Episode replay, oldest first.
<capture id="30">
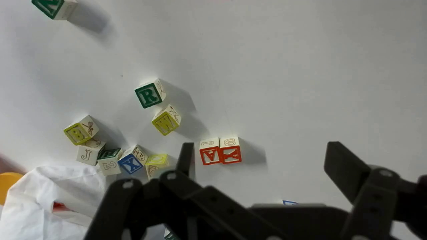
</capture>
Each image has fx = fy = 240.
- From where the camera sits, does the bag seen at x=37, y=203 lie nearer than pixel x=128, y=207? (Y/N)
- N.
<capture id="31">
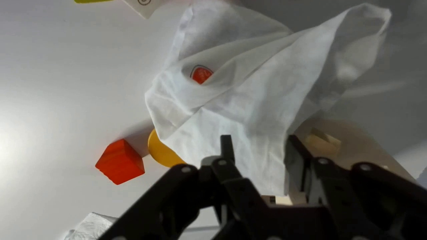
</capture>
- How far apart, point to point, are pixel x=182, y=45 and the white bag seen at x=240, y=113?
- Around 8.2 cm, point to point.
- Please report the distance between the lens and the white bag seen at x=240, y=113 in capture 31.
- 18.6 cm.
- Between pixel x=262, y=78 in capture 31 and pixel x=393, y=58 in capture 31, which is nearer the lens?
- Pixel x=262, y=78 in capture 31 is in front.
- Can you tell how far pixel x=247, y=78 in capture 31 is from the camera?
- Estimated at 18.7 cm.
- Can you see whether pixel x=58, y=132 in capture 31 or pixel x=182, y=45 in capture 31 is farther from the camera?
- Pixel x=58, y=132 in capture 31 sits farther back.
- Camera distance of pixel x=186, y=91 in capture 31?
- Its depth is about 19.3 cm.
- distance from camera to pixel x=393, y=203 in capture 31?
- Pixel x=393, y=203 in capture 31 sits about 10.4 cm away.
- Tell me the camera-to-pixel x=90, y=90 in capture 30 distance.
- Somewhere near 36.8 cm.
